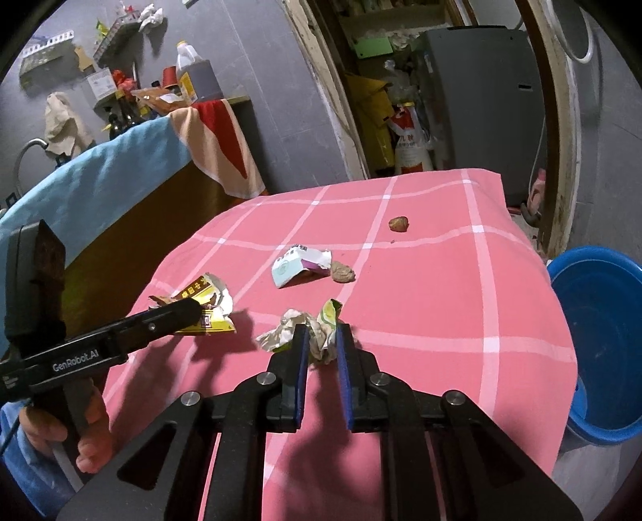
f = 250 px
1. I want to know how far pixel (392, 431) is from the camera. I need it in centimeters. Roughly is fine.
approximately 5 centimeters
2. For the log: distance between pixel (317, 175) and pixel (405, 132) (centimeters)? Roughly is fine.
approximately 94 centimeters
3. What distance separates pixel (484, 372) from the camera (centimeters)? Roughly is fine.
approximately 10 centimeters
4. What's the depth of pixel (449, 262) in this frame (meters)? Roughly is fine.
approximately 0.16 meters
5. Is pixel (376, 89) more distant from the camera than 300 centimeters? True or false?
false
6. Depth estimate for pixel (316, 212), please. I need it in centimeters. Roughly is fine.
approximately 33 centimeters
